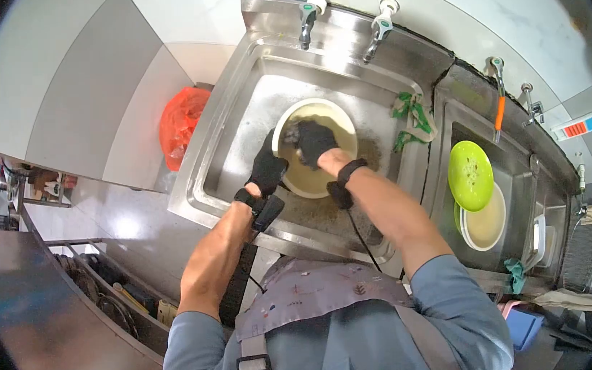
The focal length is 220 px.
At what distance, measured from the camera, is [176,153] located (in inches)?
33.89

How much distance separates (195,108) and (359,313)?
954 mm

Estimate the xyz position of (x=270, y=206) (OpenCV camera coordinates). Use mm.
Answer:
(-47, 40, 413)

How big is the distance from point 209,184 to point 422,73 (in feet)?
2.264

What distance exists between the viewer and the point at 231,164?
617mm

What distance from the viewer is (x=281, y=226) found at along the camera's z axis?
1.642 ft

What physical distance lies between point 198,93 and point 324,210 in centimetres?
84.6

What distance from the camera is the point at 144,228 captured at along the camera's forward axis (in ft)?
4.874

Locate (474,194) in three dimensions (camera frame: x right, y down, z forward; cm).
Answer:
(56.9, 3.2, 53.8)

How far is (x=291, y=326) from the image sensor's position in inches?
8.82

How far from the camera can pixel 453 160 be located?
55.2 centimetres

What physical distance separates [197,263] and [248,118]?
44.5 centimetres

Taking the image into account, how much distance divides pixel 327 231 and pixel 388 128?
1.173 ft

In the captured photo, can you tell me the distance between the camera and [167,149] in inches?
34.58

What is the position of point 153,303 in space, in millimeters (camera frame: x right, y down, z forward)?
(-1005, 834, 1150)

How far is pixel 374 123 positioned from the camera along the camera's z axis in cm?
62.8

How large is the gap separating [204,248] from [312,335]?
235 millimetres

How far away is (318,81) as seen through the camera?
0.637m
